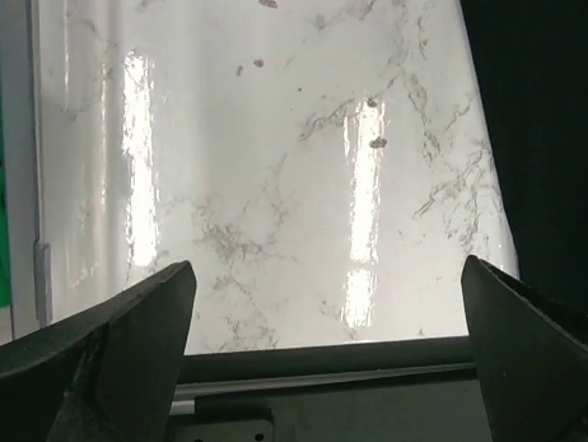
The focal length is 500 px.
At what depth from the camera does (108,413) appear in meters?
0.095

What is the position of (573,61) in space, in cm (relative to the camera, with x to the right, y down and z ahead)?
(17.8, -10.2, 30.2)

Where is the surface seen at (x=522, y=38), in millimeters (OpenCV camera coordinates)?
(141, -112, 294)

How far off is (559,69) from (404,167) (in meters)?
0.117

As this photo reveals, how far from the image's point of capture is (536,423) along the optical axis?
9.3 cm

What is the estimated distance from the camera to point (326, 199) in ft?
1.022

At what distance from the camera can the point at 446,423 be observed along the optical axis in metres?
0.373

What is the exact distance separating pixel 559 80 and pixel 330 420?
27.8 centimetres

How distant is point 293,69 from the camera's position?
28.6cm

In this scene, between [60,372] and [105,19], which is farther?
[105,19]

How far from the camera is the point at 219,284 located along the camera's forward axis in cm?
31.9

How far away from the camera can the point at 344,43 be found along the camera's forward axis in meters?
0.285

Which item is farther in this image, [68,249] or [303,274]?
[303,274]

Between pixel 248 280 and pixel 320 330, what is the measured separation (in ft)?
0.201

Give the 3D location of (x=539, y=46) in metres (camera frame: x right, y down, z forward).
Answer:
(0.153, -0.109, 0.297)

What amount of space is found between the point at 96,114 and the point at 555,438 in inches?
10.47

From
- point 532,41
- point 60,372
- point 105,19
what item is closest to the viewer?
point 60,372

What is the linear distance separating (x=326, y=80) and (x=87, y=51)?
13.0cm

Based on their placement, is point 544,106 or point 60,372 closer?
point 60,372

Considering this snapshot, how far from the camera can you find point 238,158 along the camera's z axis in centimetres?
29.6

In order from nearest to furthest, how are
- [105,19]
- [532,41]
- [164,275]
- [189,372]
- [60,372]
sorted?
[60,372] → [164,275] → [105,19] → [532,41] → [189,372]

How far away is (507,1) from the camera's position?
0.939 ft

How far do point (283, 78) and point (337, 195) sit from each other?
7.8 cm
